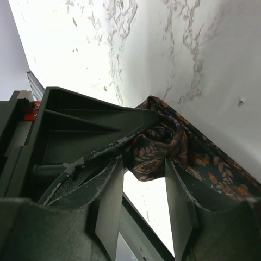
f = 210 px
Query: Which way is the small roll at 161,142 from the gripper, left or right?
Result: right
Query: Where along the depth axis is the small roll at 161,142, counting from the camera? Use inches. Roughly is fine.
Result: 6 in
